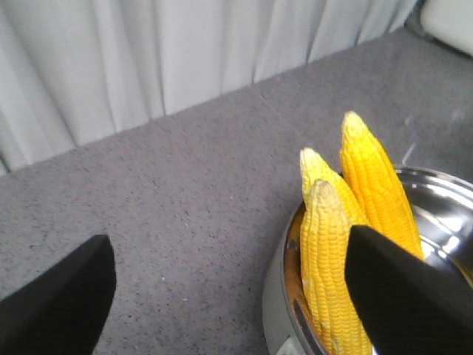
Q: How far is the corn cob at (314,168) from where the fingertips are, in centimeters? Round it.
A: 21
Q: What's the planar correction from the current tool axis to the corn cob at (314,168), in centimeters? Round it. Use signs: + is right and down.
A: (8, 5)
